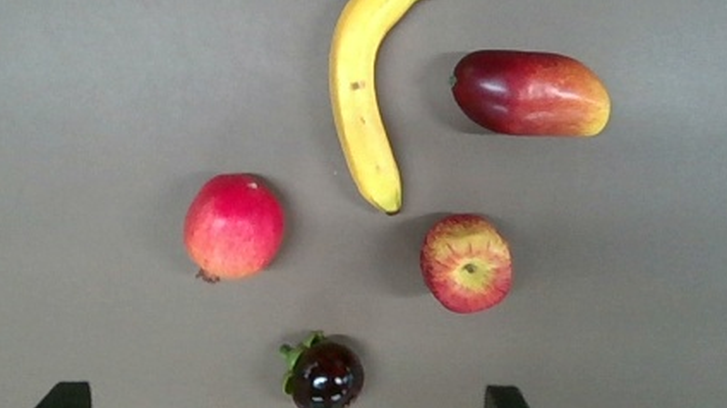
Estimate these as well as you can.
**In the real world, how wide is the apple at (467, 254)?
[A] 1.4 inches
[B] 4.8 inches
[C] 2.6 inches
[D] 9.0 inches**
C

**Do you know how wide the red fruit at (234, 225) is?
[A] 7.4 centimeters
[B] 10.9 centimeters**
A

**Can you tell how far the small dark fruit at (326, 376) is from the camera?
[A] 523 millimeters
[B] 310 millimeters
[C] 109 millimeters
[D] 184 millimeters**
A

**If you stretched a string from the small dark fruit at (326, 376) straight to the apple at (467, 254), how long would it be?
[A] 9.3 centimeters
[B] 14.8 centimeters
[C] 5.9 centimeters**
B

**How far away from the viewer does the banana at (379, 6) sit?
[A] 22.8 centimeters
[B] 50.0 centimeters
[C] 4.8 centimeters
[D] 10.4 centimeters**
B

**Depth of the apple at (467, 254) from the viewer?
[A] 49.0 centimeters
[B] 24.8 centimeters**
A

